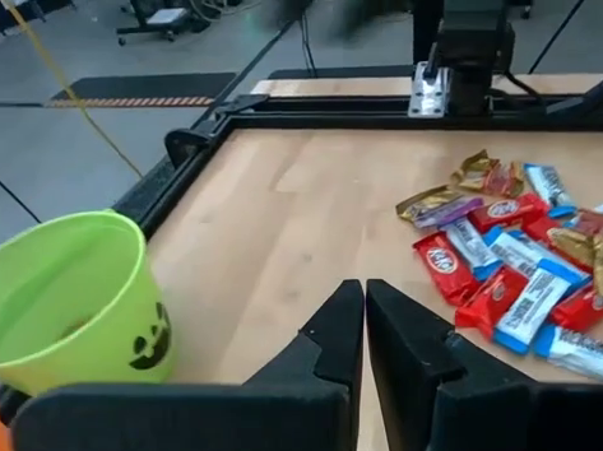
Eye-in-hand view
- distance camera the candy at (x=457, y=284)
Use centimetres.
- The candy at (x=457, y=284) is at a depth of 37.7 cm.
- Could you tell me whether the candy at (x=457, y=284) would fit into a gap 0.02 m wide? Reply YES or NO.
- NO.
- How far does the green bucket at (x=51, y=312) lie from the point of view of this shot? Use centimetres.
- From the lens, the green bucket at (x=51, y=312) is about 36.5 cm away.
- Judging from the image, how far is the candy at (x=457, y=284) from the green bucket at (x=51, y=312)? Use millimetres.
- A string stretched from the candy at (x=457, y=284) to the green bucket at (x=51, y=312) would measure 365 mm.
